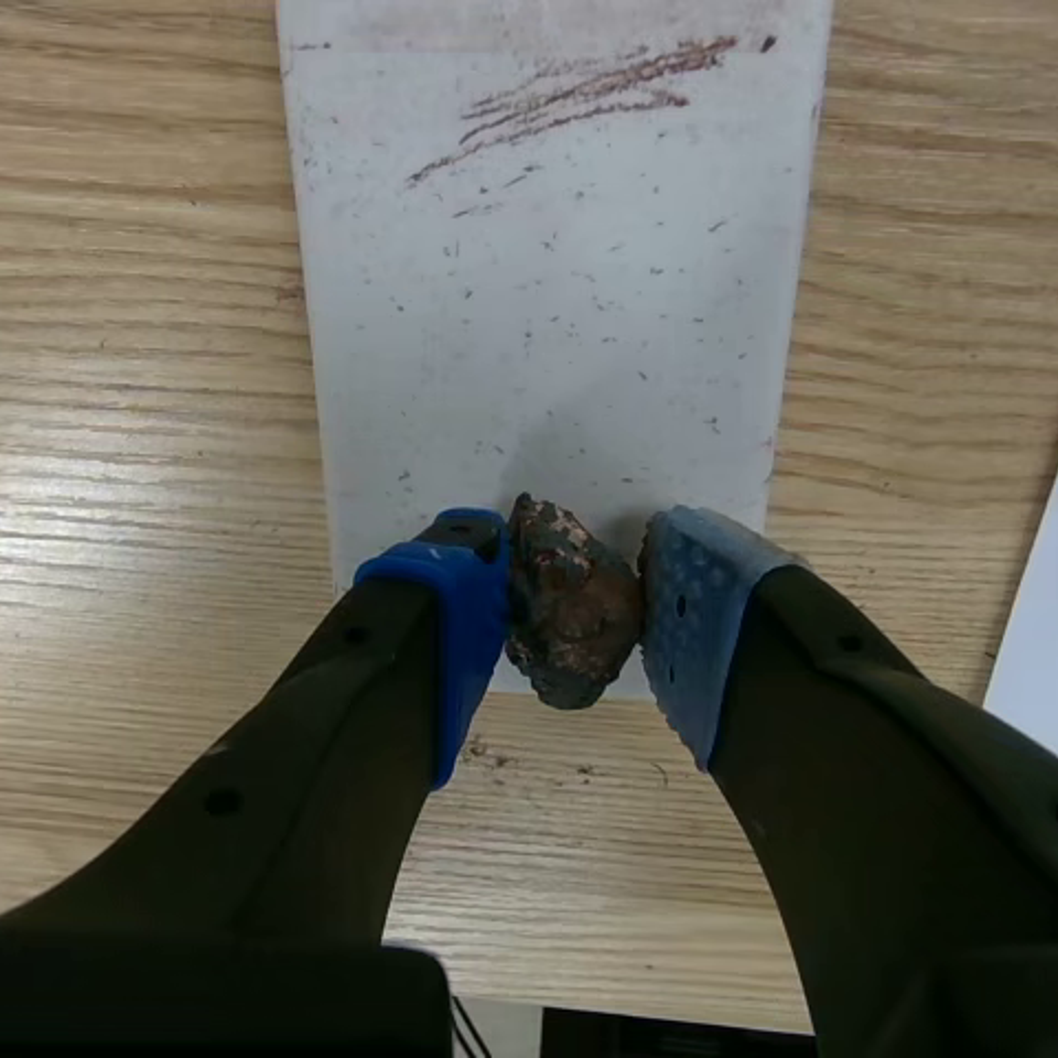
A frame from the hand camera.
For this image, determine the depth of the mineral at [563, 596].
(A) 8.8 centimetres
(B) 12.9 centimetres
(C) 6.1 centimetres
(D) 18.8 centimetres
(B)
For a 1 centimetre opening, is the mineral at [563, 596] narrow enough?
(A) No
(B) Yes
(A)
